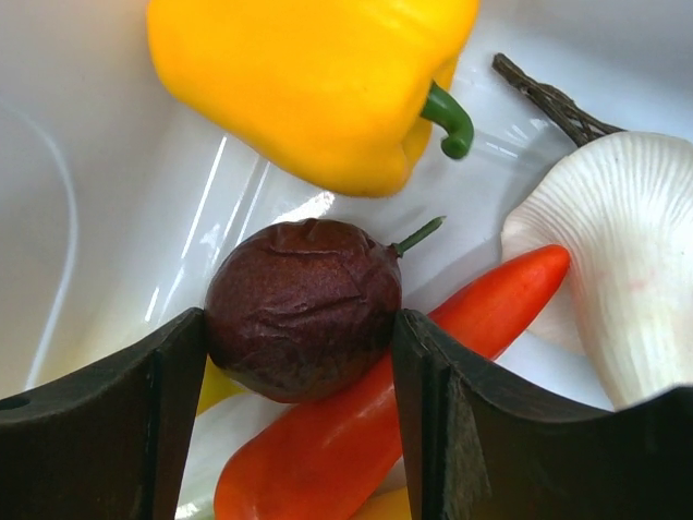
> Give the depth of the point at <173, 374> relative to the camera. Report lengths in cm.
About 11.1 cm.
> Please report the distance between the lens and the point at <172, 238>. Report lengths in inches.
About 6.6 in.
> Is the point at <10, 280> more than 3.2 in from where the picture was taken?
Yes.
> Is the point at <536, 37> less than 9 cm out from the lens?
No.
